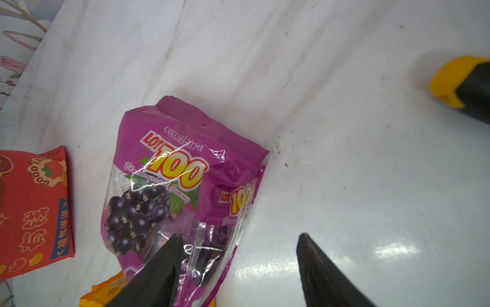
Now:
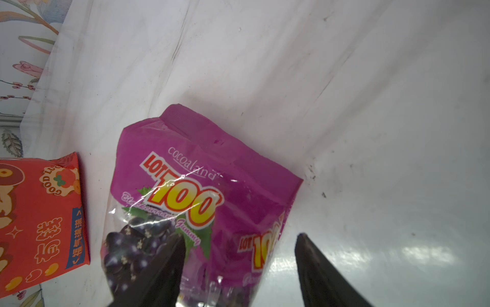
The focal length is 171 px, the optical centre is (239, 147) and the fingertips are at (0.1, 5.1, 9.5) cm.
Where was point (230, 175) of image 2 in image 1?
[214, 147]
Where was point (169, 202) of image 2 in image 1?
[164, 170]
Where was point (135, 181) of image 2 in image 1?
[136, 153]
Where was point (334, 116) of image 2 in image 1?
[293, 104]
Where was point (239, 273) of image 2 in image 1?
[220, 217]
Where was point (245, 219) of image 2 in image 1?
[225, 179]
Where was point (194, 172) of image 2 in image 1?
[186, 145]
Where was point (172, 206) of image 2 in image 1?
[167, 174]
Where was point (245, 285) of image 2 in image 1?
[224, 224]
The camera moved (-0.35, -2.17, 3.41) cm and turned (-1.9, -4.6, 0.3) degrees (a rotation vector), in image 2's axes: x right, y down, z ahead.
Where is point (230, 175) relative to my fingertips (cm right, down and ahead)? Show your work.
Match in image 1: (214, 147)
Lens distortion: small
With the camera's turn undone = (214, 147) rotated by (1.9, 4.6, -0.3) degrees = (228, 141)
Parallax in y = 141 - 175 = -34 px
Pixels from centre = 141 - 147 = -6 px
Depth = (focal length · move down - pixels from centre · move ahead) / parallax = (171 · (-2.17) - (-6) · 3.41) / (-34) = (-371.07 - (-20.46)) / (-34) = -350.61 / (-34) = 10.3 cm
Right of the camera = (x - centre x) · depth / focal length = (230 - 239) · 10.3 / 171 = -0.5 cm
Down from the camera = (y - centre y) · depth / focal length = (175 - 147) · 10.3 / 171 = 1.7 cm
Offset = (right, down, depth) - fingertips = (-0.5, 1.7, 10.3) - (0.1, 5.1, 9.5) = (-0.6, -3.4, 0.8) cm
If I closed now, would that point be between the fingertips? no
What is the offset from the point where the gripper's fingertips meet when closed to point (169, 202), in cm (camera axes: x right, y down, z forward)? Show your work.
Match in image 1: (164, 170)
Lens distortion: small
With the camera's turn undone = (164, 170) rotated by (1.9, 4.6, -0.3) degrees = (180, 164)
Parallax in y = 164 - 202 = -38 px
Pixels from centre = 164 - 147 = 17 px
Depth = (focal length · move down - pixels from centre · move ahead) / parallax = (171 · (-2.17) - 17 · 3.41) / (-38) = (-371.07 - 57.97) / (-38) = -429.04 / (-38) = 11.3 cm
Right of the camera ≈ -4.6 cm
Down from the camera ≈ 3.4 cm
Offset = (right, down, depth) - fingertips = (-4.6, 3.4, 11.3) - (0.1, 5.1, 9.5) = (-4.7, -1.7, 1.8) cm
If I closed now, would that point be between the fingertips? no
